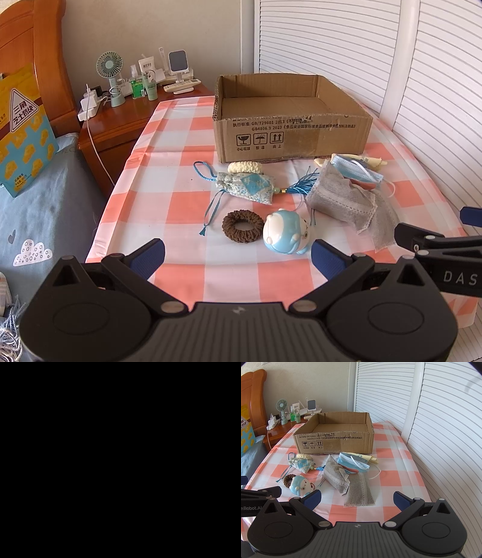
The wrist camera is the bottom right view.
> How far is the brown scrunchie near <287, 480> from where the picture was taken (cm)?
26.0 centimeters
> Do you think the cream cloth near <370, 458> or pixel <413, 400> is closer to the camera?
The cream cloth near <370, 458>
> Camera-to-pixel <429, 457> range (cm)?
37.3 centimeters
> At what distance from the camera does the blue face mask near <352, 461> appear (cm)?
28.3 centimeters
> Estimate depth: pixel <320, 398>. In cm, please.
90.0 centimeters
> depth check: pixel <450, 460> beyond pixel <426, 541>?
Yes
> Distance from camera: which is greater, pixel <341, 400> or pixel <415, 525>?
Pixel <341, 400>
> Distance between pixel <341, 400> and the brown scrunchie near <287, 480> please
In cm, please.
100.7 centimeters
